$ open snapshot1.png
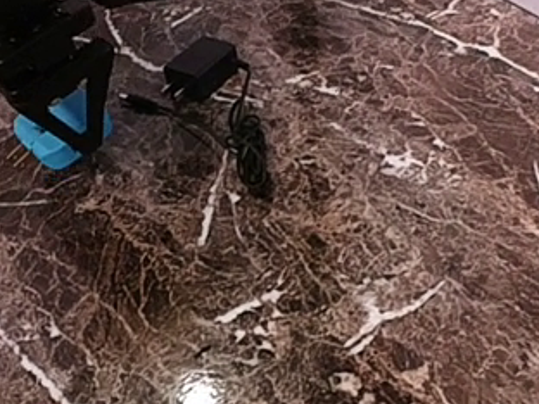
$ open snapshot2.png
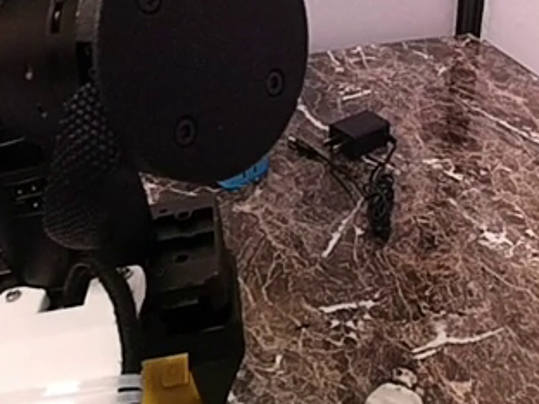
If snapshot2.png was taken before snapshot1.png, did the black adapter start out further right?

Yes

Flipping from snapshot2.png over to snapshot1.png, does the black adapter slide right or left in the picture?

Left

